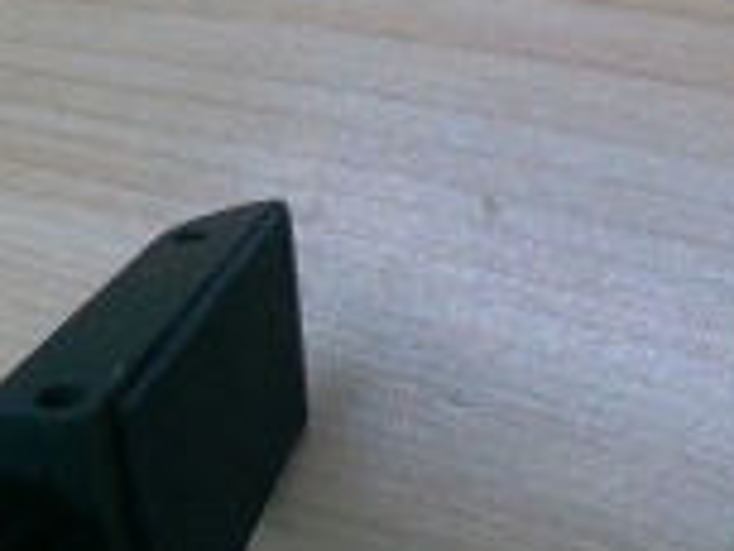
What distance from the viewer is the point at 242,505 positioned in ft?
0.27

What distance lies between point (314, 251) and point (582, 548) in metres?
0.04

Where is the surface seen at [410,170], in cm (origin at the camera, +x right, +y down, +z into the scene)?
(0.5, -1.1, 11.5)

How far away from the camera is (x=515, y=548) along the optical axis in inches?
3.73

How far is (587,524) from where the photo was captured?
0.09 m

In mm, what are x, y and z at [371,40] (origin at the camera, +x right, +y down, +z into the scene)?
(1, -27, 123)

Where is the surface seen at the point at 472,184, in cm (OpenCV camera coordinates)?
(1.2, -1.0, 11.2)

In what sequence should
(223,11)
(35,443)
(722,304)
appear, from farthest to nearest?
(223,11) > (722,304) > (35,443)

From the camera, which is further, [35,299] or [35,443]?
[35,299]

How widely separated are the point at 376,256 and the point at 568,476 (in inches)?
1.21

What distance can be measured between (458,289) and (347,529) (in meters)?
0.03

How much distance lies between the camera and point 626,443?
0.10m

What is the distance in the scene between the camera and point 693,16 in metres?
0.12

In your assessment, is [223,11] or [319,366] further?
[223,11]

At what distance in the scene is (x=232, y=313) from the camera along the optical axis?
0.08m

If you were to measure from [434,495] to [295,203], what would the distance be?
1.41 inches

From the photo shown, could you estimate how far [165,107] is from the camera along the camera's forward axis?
0.12 meters

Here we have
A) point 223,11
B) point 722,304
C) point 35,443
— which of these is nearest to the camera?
point 35,443

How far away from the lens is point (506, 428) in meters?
0.10

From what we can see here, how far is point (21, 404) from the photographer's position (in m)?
0.07

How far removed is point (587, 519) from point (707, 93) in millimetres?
50
